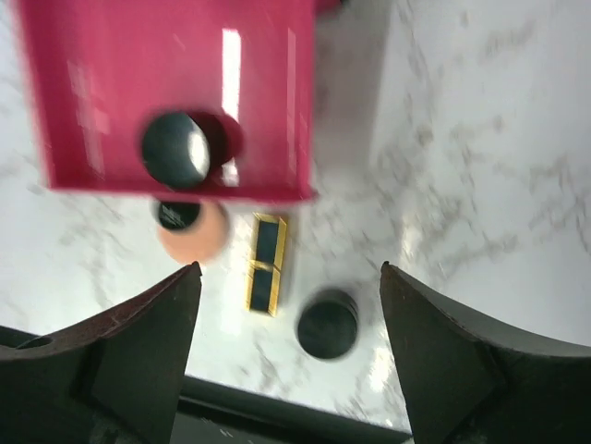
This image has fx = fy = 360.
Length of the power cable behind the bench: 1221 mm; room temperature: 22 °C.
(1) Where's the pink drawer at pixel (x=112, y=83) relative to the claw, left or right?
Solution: Left
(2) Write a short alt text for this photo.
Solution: A gripper reaches over a marble-patterned surface holding a pink tray and several small cosmetic-like items.
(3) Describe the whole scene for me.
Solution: Two dark gripper fingers point in from the bottom of the view over a white surface with grey marbling. A bright pink open tray at the upper left has a round, dark-topped item inside it. Near the tray are a peach-coloured round item, a black and gold stick-shaped item and another dark round-topped item.
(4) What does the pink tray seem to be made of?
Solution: Shiny plastic
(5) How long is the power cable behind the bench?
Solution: 1221 mm
